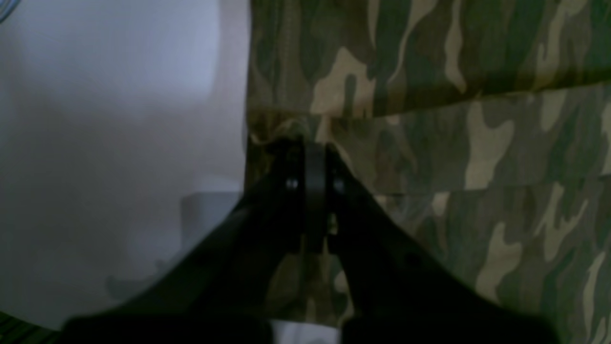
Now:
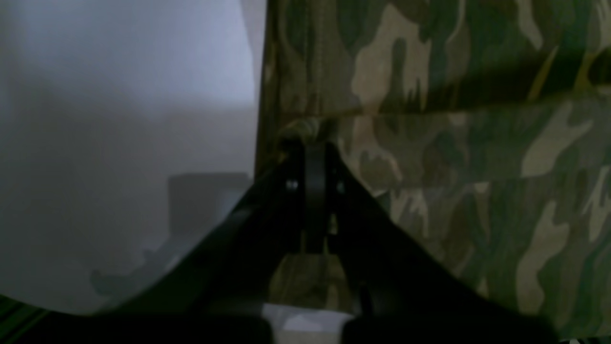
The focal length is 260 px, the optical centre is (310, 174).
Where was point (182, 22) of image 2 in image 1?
[176, 84]
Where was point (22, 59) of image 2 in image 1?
[43, 115]
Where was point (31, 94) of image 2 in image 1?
[49, 145]
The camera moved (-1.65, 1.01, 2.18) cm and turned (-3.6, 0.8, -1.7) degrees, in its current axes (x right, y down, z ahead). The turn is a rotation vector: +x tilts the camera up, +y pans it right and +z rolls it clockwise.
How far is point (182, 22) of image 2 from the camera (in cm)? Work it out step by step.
In image 1: (176, 84)
Lens distortion: small
With the camera's turn undone = (176, 84) rotated by (3.6, -0.8, 1.7) degrees = (171, 60)
Disparity in y = 60 - 22 = 38 px
Pixels from centre = 60 - 174 = -114 px
Depth = (focal length × move down - pixels from centre × move ahead) / disparity = (260 × 1.01 - (-114) × 2.18) / 38 = (262.6 - (-248.52)) / 38 = 511.12 / 38 = 13.5 cm
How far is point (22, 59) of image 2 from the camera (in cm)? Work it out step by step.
In image 1: (43, 115)
Lens distortion: too large to triangulate
Estimated depth ≈ 14.0 cm
